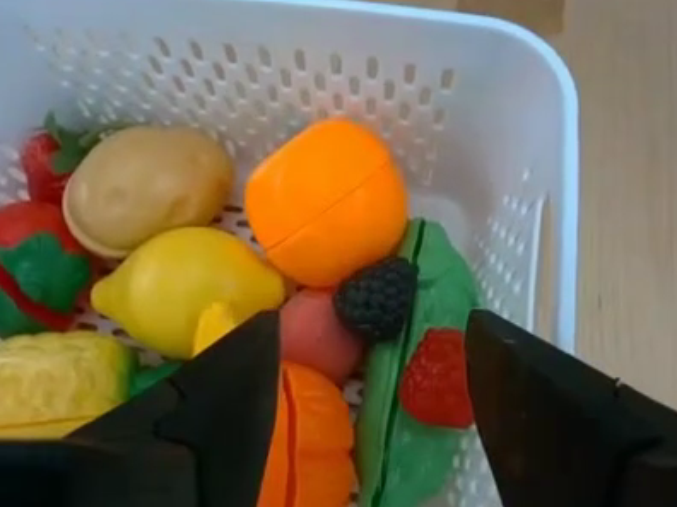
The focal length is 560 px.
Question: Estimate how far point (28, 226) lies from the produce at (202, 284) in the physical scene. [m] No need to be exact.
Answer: That's roughly 0.06 meters.

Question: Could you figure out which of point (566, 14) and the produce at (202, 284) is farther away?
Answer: I think point (566, 14).

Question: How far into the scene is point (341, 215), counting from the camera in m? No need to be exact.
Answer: Around 0.16 meters.

